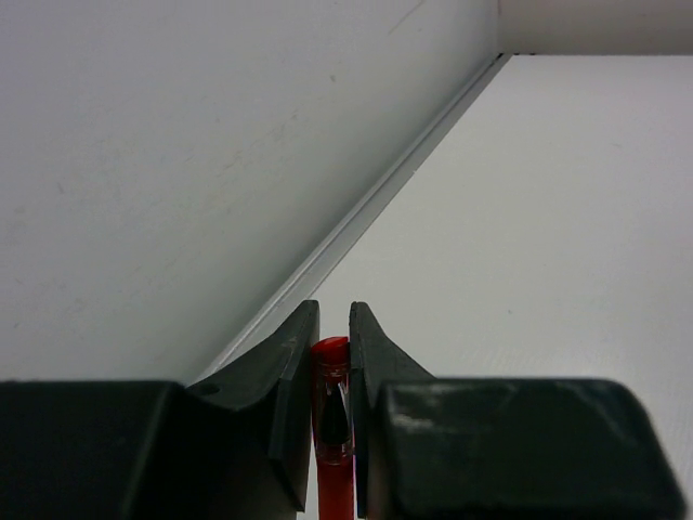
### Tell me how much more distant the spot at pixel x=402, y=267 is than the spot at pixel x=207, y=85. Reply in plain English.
Along the viewing axis, the spot at pixel x=402, y=267 lies beyond the spot at pixel x=207, y=85 by 7.1 centimetres.

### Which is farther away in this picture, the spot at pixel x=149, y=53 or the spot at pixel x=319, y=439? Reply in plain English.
Of the spot at pixel x=149, y=53 and the spot at pixel x=319, y=439, the one with the larger depth is the spot at pixel x=149, y=53.

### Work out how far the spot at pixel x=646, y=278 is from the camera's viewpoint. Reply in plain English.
The camera sees the spot at pixel x=646, y=278 at a depth of 36.4 centimetres.

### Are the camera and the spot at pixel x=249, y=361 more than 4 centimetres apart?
Yes.

